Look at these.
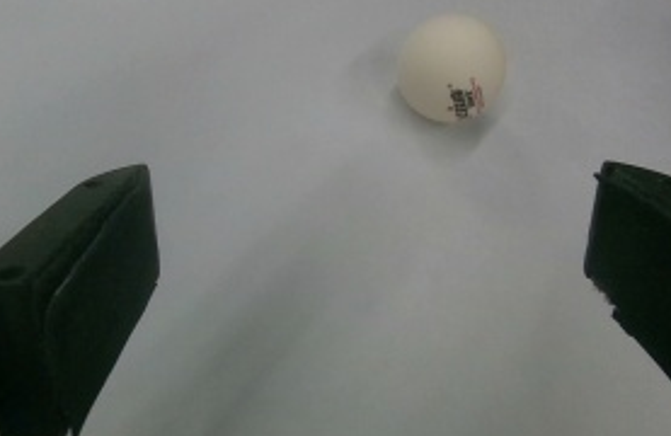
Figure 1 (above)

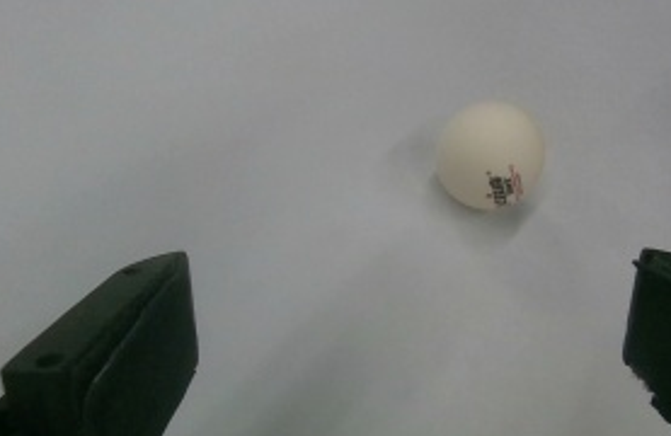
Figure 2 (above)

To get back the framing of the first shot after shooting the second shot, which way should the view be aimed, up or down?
down
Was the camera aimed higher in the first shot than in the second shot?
no
